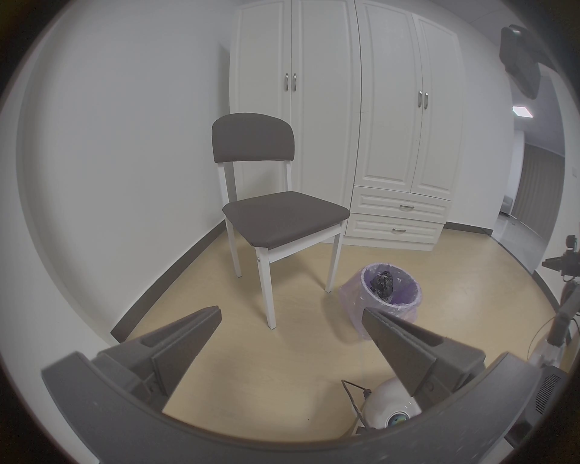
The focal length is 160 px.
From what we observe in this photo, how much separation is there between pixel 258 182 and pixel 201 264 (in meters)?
0.655

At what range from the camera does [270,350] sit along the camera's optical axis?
0.503 metres

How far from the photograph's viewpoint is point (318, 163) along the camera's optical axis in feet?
2.932

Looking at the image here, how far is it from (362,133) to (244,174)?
0.779 metres

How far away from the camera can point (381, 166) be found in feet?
2.712

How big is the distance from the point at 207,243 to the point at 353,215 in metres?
1.075

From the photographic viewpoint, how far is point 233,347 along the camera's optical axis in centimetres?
50.2

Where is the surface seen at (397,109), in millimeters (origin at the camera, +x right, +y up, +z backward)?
(625, 715, -640)

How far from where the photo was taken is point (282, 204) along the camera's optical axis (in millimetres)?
589

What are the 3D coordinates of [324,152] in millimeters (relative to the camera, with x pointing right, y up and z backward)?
(210, 475, -856)

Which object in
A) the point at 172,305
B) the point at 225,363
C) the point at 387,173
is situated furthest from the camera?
the point at 387,173

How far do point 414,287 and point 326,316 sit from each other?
383 mm

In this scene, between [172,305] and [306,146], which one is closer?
[172,305]

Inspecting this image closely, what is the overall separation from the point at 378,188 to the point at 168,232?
1.276 meters

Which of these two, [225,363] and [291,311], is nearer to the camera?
[225,363]

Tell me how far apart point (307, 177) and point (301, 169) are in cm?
6.4

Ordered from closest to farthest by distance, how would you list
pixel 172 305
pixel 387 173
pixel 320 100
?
pixel 172 305 < pixel 320 100 < pixel 387 173

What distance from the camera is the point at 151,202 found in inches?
24.05

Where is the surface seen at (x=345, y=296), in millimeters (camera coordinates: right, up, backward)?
(215, -242, -556)

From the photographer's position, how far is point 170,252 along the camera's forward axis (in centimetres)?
76.1

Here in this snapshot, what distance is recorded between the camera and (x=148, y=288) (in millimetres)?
597

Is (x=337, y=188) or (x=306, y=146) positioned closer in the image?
(x=306, y=146)

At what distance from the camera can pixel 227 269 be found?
89.8 cm
